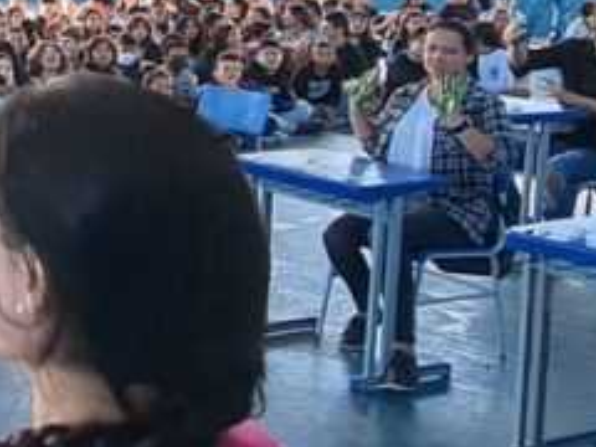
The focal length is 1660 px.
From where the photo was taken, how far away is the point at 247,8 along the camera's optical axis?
1427 centimetres

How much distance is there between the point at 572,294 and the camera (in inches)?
293

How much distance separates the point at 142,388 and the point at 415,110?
488 cm

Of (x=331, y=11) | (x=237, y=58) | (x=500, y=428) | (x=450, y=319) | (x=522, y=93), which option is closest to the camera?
(x=500, y=428)

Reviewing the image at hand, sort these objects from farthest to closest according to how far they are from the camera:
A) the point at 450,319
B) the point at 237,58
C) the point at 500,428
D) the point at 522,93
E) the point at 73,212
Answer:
the point at 237,58 > the point at 522,93 > the point at 450,319 > the point at 500,428 > the point at 73,212

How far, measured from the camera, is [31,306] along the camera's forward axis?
114cm

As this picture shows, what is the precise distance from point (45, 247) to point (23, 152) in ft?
0.22

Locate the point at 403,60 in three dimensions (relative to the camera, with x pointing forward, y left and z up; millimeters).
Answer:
(9666, -592, 931)

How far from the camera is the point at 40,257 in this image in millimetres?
1125

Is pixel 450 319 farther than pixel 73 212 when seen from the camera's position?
Yes

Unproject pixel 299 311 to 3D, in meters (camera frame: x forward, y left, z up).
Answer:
(6.96, 0.00, -0.37)

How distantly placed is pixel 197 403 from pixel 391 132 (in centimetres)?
499

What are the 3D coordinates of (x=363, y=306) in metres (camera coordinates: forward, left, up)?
(6.24, -0.24, -0.31)

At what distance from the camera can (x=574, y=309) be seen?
7.19 meters

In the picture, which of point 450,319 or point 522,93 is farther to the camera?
point 522,93

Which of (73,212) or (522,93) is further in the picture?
(522,93)

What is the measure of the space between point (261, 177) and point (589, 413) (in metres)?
1.38

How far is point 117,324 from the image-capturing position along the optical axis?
1118 mm

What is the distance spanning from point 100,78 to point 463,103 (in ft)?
15.5

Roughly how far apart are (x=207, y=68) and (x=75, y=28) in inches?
42.4

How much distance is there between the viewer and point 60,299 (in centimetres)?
113

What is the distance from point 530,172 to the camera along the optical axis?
7756 millimetres

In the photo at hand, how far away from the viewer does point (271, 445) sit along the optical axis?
4.39 ft
